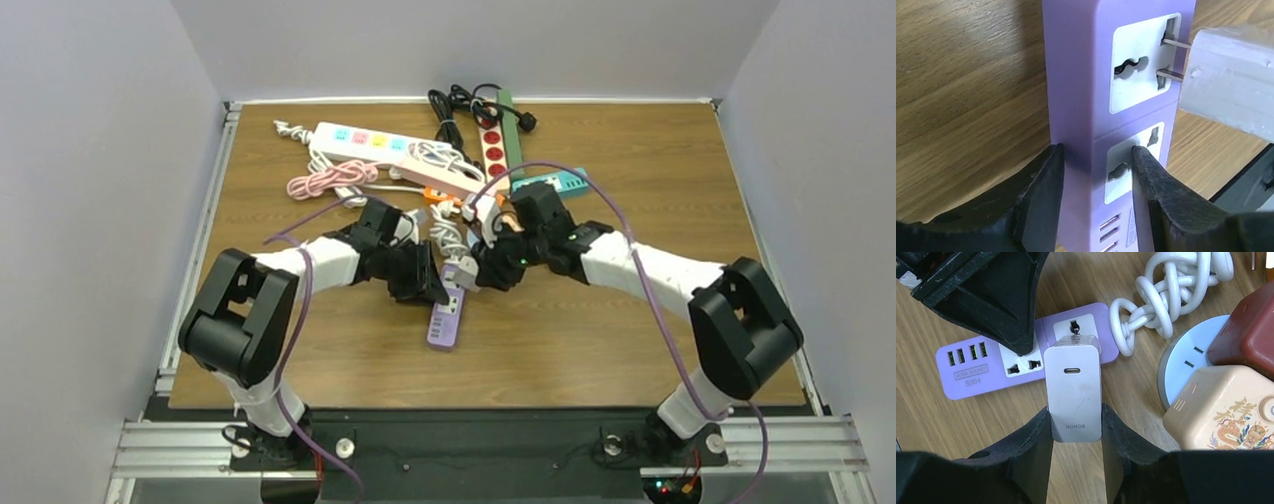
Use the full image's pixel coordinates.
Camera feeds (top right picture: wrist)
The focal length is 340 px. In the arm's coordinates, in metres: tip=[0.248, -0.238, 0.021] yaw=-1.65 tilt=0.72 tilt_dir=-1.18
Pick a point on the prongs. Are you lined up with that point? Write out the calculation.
Prongs: at (1179, 44)
Going straight down, the gripper lands at: (1096, 150)
Error right in the picture ≈ 0.027 m
Error up in the picture ≈ 0.047 m
Picture right, in the arm's axes = (cos(yaw), sin(yaw)) = (cos(-1.65), sin(-1.65)) = (-0.079, -0.997)
Picture up, in the arm's axes = (-sin(yaw), cos(yaw)) = (0.997, -0.079)
Move = error right × picture right + error up × picture up = 0.027 × (-0.079, -0.997) + 0.047 × (0.997, -0.079) = (0.045, -0.031) m
Goal = tip + move = (0.248, -0.238) + (0.045, -0.031) = (0.293, -0.269) m
Length of the move = √(0.045² + (-0.031)²) = 0.055 m
Lined up (within 0.02 m)? 0.055 ≥ 0.02, so no
